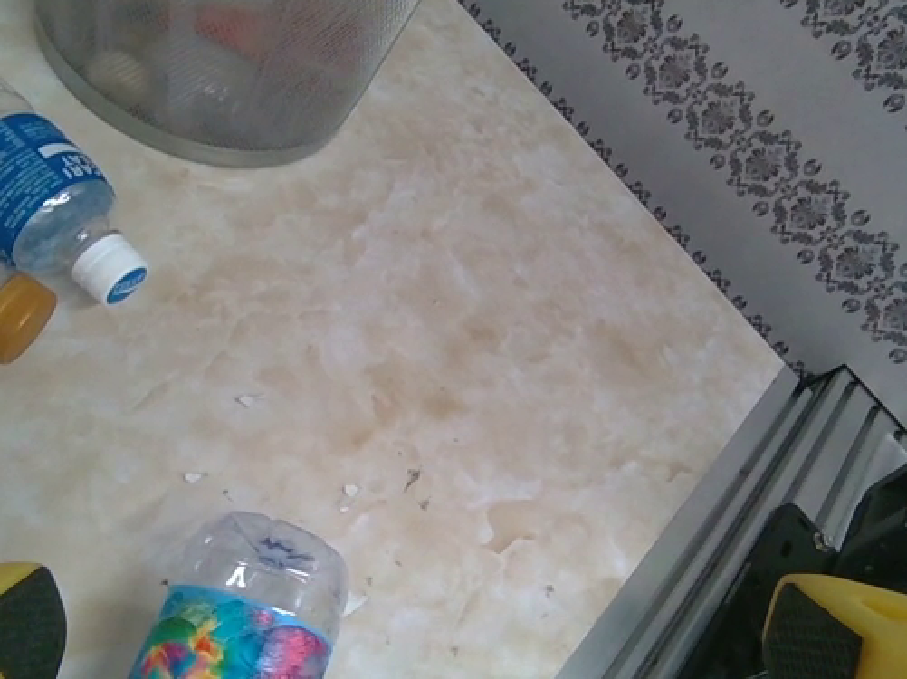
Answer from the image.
As the image shows it, is the blue-labelled bottle near (22,194) left or right of the colourful label near (221,665)?
Answer:
Left.
in the photo, does the blue-labelled bottle near (22,194) have to go down or up to get to the colourful label near (221,665)?
Answer:
Down.
If the gripper were moved 14 centimeters forward, would its fingertips stop short of the colourful label near (221,665)?
Answer:
No.
